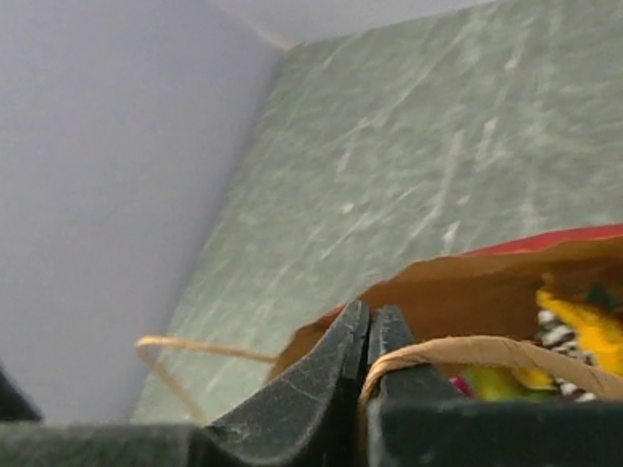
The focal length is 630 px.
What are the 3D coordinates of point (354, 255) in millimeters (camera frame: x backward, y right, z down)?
(-717, 50, 25)

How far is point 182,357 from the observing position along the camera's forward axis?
3.061 feet

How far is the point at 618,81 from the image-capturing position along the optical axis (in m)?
0.524

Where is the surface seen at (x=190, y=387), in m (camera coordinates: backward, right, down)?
(-0.883, -0.161, 0.209)

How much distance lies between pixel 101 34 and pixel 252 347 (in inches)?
19.77

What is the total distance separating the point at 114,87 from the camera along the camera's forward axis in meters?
0.960

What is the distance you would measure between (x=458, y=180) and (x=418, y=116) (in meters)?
0.127

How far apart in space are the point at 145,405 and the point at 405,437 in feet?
3.279

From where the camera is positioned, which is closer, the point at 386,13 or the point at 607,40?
the point at 607,40

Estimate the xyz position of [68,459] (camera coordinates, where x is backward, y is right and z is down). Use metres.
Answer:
(-0.035, -0.012, 0.012)

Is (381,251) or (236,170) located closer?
(381,251)

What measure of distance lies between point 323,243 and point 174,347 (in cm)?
32.6

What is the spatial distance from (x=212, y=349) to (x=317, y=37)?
50.9 centimetres

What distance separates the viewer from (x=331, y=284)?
28.68 inches

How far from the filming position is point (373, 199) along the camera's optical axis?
28.77 inches

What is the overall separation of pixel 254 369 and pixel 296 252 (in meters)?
0.153

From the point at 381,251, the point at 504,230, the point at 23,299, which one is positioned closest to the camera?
the point at 504,230

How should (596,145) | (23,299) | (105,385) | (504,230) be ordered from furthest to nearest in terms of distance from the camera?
(105,385) > (23,299) > (504,230) > (596,145)

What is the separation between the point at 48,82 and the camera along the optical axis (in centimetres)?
91.4

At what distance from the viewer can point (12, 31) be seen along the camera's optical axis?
2.904ft

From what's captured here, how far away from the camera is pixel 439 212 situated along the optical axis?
63.6 centimetres

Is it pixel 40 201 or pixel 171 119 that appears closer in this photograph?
pixel 40 201

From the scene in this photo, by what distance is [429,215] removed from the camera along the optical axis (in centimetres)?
64.5
